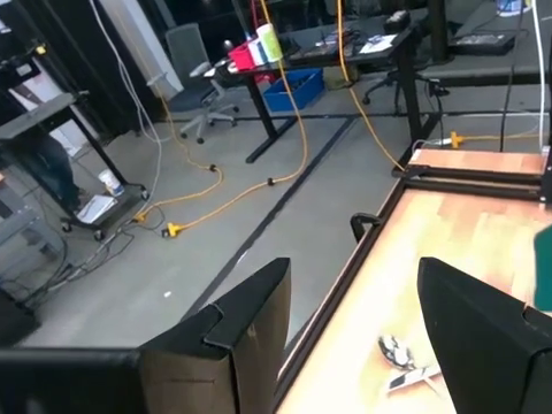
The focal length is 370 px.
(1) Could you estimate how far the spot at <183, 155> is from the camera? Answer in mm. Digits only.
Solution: 3919
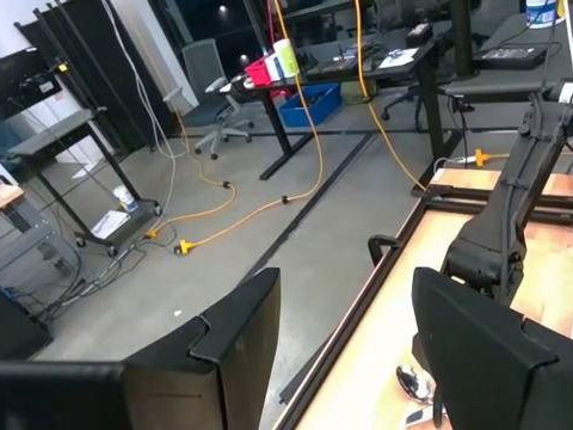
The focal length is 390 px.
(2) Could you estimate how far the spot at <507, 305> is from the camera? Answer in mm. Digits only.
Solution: 424
